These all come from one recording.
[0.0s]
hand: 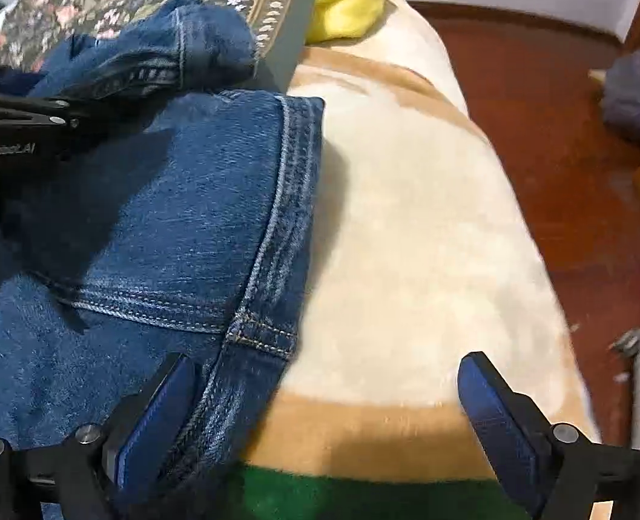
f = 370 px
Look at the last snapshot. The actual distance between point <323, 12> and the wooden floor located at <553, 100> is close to one hundred fifteen centimetres.
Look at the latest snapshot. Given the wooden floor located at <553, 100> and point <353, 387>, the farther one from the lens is the wooden floor located at <553, 100>.
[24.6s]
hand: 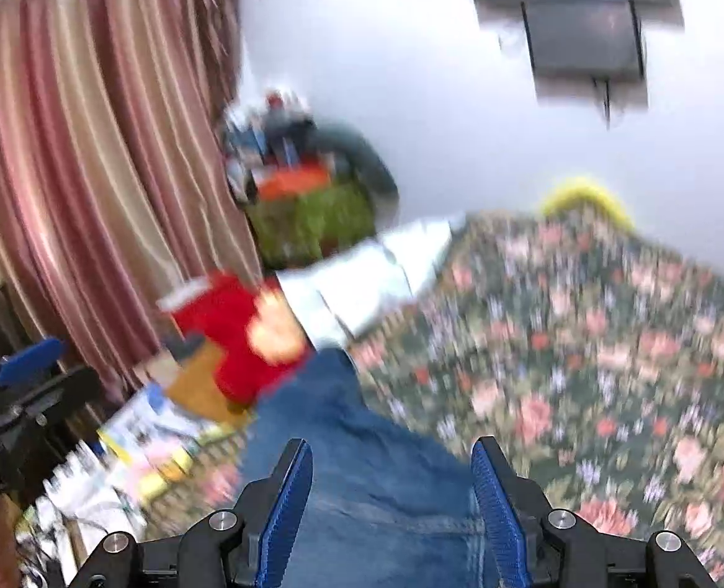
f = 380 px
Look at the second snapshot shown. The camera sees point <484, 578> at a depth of twenty-two centimetres.
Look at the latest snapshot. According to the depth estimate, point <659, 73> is eighty-three centimetres from the camera.
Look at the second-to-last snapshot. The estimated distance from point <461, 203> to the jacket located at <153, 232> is fifteen centimetres.
